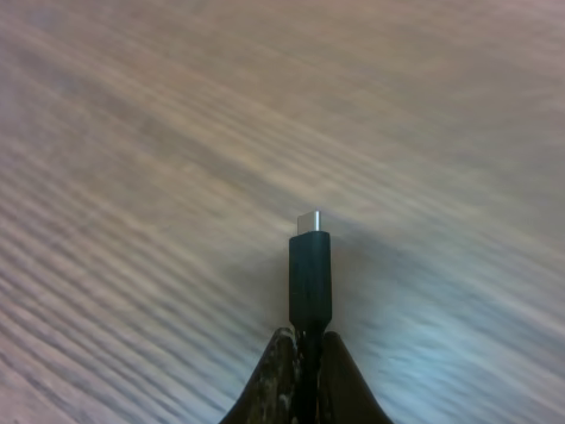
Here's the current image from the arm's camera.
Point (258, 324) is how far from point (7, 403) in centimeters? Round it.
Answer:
7
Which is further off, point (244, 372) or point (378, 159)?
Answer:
point (378, 159)
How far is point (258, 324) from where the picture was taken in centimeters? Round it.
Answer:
12
